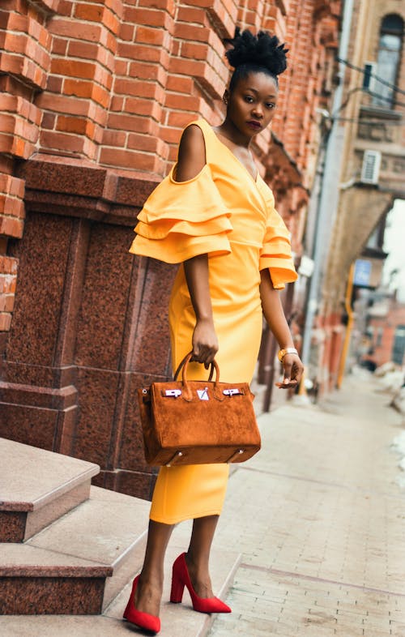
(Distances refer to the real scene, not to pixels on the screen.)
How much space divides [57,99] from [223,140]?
2.02 m

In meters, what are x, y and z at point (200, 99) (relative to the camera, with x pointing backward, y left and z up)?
(-5.32, 0.01, 1.31)

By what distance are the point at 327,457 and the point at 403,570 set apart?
159 inches

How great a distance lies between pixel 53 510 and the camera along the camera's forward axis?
382cm

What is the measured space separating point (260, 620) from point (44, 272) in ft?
7.27

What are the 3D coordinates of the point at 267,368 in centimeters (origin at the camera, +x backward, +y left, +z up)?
(-1205, -89, -68)

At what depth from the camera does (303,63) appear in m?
13.7

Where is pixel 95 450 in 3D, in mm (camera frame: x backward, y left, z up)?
(-4992, 603, -740)

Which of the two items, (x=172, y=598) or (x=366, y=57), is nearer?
(x=172, y=598)

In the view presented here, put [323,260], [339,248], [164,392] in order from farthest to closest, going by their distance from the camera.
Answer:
[339,248]
[323,260]
[164,392]

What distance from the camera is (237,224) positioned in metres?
3.25

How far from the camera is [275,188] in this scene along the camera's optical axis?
12.0 metres

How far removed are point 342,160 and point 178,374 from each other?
65.3 feet

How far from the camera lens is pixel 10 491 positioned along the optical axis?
354 centimetres

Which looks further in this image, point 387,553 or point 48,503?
point 387,553

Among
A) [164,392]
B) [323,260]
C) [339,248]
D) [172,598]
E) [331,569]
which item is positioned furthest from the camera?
[339,248]

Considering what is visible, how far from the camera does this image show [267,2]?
7.47 meters

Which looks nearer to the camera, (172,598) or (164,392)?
(164,392)

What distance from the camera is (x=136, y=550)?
394 centimetres

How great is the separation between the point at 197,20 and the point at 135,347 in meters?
1.98

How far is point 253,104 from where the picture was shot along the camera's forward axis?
319 centimetres

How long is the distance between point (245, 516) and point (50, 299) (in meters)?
1.92

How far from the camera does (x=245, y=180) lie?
3.24 metres
